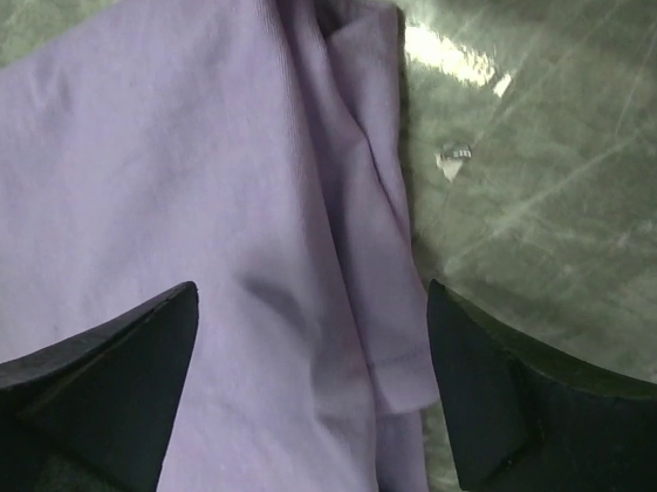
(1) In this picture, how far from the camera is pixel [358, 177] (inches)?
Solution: 6.0 in
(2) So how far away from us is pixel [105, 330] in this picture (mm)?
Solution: 101 mm
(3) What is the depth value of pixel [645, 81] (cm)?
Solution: 12.9 cm
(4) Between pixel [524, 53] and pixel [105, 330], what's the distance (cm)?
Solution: 13.8 cm
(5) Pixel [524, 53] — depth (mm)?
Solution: 138 mm
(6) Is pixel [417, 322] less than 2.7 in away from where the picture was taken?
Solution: Nope
